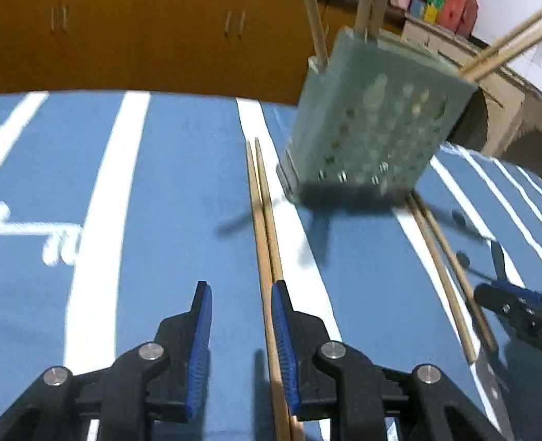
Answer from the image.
From the lens, the point at <388, 363> is about 7.1 in away.
The camera sees the point at <336, 312> at a depth of 7.9 in.
From the lens, the point at <355, 207> is about 11.2 in away.
The distance between the lens and the point at <202, 124> is 12.4 in.
The point at <119, 82> sits 48.5 in from the camera.
The estimated depth of the point at <436, 27> from the camera is 40.3 in.
